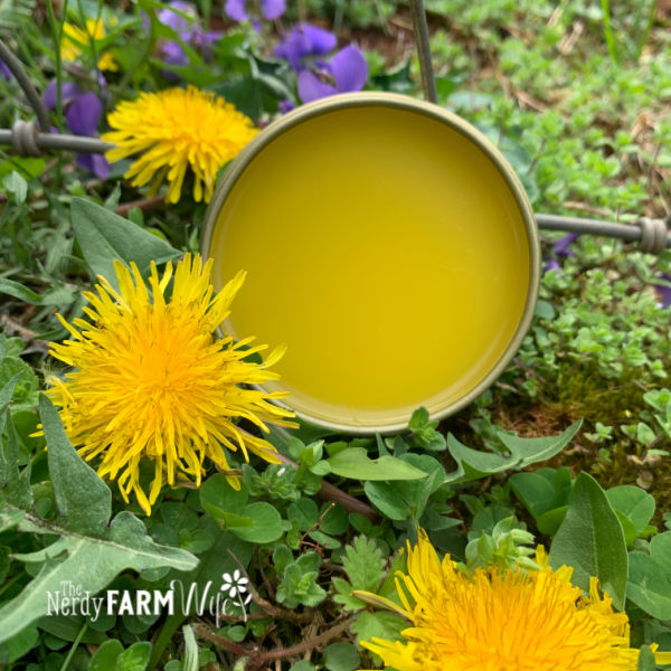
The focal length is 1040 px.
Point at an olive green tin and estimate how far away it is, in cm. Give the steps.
Position in the image: (426, 113)
Opposite edges: (302, 106), (480, 391)
Apparent size = √((480 - 302)² + (391 - 106)²) = 336 px
True size ≈ 6.3 cm
Depth = focal length × true size / apparent size = 1040 × 6.3 / 336 = 19.5 cm
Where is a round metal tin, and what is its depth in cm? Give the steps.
Position in the image: (312, 177)
Opposite edges: (248, 147), (517, 348)
Apparent size = √((517 - 248)² + (348 - 147)²) = 336 px
True size ≈ 6.3 cm
Depth = focal length × true size / apparent size = 1040 × 6.3 / 336 = 19.5 cm
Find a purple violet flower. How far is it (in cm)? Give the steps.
Position in the image: (81, 121)
Opposite edges: (63, 82), (105, 177)
Apparent size = √((105 - 63)² + (177 - 82)²) = 104 px
True size ≈ 2.5 cm
Depth = focal length × true size / apparent size = 1040 × 2.5 / 104 = 25.0 cm
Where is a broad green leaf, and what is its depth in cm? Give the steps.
Position in the image: (592, 541)
Opposite edges: (578, 475), (616, 607)
Apparent size = √((616 - 578)² + (607 - 475)²) = 137 px
True size ≈ 2.4 cm
Depth = focal length × true size / apparent size = 1040 × 2.4 / 137 = 18.2 cm
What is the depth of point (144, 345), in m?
0.176
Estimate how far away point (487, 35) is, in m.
0.317
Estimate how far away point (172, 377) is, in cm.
17.4
